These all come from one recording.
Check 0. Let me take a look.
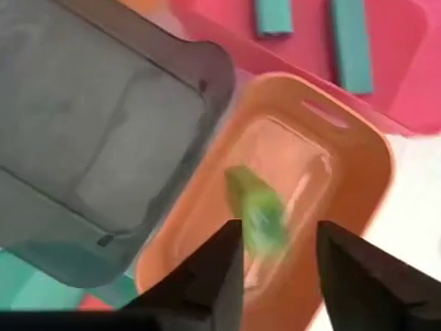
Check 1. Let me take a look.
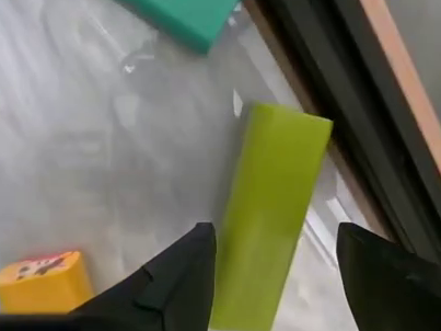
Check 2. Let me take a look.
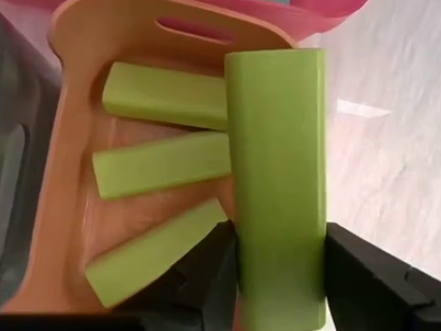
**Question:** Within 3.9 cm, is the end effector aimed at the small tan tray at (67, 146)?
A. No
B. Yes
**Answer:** A.

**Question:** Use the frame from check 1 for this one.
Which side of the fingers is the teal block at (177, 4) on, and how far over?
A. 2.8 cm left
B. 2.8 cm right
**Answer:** A.

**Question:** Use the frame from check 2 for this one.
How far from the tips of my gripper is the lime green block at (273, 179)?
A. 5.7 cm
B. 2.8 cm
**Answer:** B.

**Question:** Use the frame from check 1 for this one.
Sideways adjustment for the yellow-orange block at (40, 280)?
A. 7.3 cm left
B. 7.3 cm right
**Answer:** A.

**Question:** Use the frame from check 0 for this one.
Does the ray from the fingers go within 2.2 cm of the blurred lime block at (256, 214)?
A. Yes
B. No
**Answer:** B.

